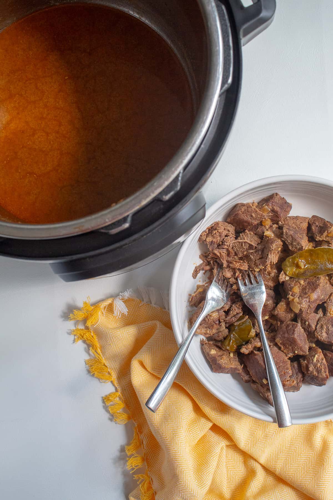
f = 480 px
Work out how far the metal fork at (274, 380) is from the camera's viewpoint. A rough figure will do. 514 mm
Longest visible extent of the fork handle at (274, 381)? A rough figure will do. 124 mm
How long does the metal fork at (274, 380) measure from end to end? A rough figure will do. 176 mm
